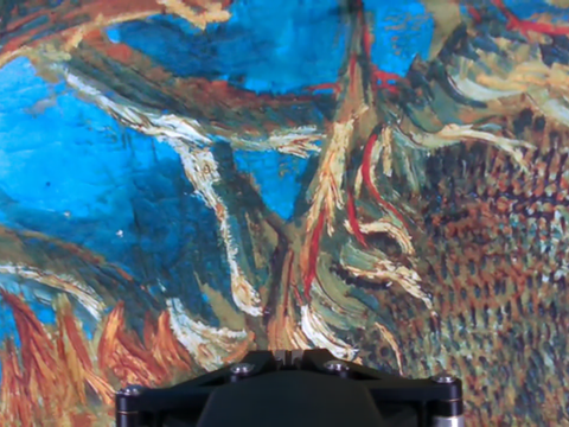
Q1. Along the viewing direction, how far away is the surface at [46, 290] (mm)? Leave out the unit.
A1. 343

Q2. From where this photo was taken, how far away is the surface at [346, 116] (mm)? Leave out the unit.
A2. 335

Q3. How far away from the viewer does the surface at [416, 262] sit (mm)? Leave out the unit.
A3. 335

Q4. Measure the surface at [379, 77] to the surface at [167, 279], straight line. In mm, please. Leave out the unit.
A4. 184

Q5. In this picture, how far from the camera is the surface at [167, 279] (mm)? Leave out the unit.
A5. 341

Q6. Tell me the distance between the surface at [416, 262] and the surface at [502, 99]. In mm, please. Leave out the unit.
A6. 114

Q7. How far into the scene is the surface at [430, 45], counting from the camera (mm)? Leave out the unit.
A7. 332

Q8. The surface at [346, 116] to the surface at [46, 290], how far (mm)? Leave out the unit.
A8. 219

